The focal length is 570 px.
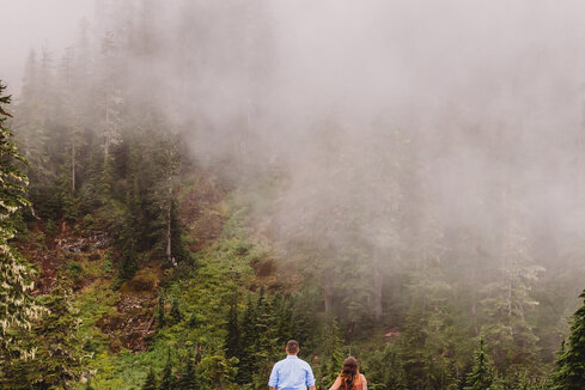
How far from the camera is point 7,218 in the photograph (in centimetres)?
2802

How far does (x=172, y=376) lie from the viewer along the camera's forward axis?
2467 inches

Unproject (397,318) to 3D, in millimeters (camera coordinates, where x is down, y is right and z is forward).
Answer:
(17038, 14704, 74559)

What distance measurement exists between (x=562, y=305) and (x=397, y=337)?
22682mm

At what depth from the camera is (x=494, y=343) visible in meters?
65.4

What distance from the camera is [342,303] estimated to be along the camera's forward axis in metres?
78.3

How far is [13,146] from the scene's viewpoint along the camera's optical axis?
90.9ft

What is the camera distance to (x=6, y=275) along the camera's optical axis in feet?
90.4

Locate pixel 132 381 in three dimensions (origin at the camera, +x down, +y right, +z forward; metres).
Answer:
(21.48, -17.43, 65.91)

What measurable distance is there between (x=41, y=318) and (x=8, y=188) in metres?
8.42

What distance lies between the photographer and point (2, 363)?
27364mm

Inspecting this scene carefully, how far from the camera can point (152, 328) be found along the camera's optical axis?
7433cm

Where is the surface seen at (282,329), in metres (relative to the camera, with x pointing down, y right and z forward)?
(16.21, -0.57, 66.76)

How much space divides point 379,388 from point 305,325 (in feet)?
77.2

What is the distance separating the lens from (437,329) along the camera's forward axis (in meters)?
68.8
